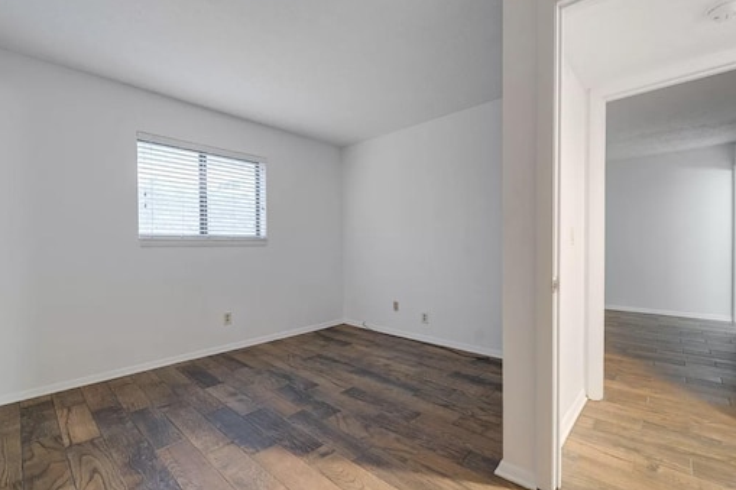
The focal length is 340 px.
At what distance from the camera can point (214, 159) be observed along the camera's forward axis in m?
3.42

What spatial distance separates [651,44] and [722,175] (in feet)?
14.1

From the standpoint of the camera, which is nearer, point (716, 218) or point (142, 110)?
point (142, 110)

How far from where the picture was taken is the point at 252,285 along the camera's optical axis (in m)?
3.67

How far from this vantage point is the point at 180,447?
5.89ft

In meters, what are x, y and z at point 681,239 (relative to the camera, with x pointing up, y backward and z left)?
(0.08, -4.92, -4.56)

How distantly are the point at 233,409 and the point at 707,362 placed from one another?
13.1 ft

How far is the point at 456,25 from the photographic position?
6.80 ft

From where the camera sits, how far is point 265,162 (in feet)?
12.4

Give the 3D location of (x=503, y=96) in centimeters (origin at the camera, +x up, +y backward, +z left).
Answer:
(67, -152, -61)

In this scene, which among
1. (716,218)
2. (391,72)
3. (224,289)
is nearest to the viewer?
(391,72)

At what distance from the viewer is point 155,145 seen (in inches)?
119

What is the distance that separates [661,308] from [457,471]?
5302 millimetres

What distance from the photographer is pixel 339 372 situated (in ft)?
9.37

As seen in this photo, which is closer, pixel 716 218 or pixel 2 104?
pixel 2 104

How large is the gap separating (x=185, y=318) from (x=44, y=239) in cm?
122

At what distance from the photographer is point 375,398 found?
7.77ft

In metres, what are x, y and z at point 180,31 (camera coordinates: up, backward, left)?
(1.33, -2.08, 1.17)

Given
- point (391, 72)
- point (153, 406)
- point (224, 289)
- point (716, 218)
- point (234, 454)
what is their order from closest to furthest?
point (234, 454) → point (153, 406) → point (391, 72) → point (224, 289) → point (716, 218)

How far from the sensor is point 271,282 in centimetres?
383

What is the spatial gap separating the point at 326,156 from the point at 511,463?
3802 millimetres

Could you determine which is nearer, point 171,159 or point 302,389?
point 302,389

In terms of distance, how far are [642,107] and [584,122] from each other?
5.26 ft
